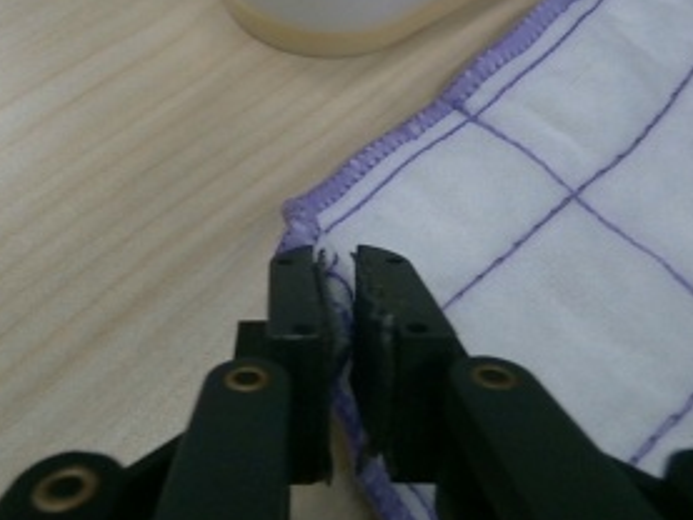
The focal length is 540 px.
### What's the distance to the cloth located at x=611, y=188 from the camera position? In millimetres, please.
143 millimetres

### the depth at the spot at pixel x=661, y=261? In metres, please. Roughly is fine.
0.13 metres

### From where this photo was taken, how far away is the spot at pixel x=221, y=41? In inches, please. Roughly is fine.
6 inches

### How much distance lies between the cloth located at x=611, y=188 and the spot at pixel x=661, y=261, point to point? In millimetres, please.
21 millimetres

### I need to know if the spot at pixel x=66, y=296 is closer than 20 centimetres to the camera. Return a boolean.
True

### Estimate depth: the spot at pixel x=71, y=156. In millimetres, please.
135 millimetres

